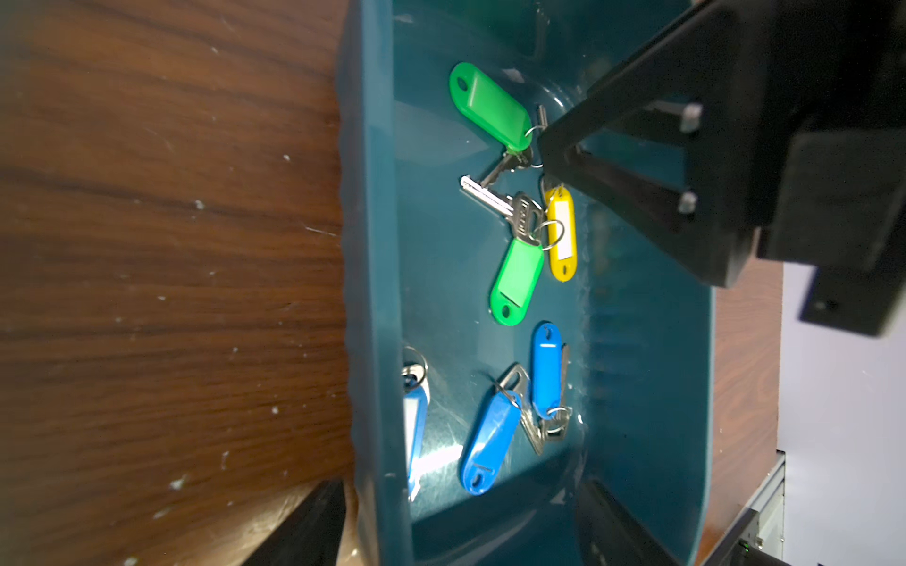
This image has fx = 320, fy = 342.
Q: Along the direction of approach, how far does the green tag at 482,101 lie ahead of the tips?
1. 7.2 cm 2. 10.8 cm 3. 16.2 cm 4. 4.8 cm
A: 2. 10.8 cm
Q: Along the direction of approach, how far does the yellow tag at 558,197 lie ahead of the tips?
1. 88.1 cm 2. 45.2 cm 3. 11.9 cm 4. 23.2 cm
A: 3. 11.9 cm
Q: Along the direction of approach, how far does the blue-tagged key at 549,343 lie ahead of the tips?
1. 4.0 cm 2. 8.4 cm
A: 2. 8.4 cm
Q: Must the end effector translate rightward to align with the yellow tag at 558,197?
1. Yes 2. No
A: 1. Yes
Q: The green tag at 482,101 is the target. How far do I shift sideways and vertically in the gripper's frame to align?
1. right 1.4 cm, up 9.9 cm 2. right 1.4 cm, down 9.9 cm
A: 1. right 1.4 cm, up 9.9 cm
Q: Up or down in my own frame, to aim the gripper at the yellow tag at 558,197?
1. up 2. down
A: 1. up
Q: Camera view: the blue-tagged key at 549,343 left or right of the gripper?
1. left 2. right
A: 2. right
